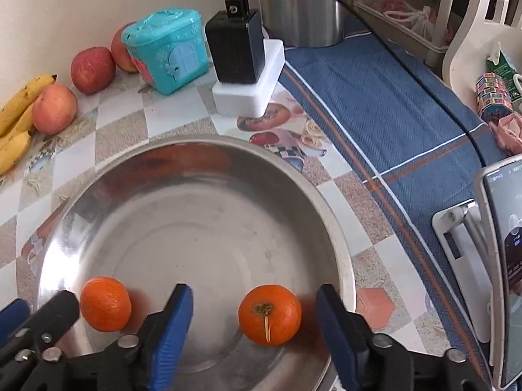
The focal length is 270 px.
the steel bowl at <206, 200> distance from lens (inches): 8.2
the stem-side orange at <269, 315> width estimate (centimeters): 3.6
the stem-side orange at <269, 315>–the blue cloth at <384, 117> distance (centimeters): 21.5
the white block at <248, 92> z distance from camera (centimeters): 22.3
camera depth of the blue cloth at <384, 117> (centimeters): 22.8
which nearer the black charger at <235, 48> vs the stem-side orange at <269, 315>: stem-side orange
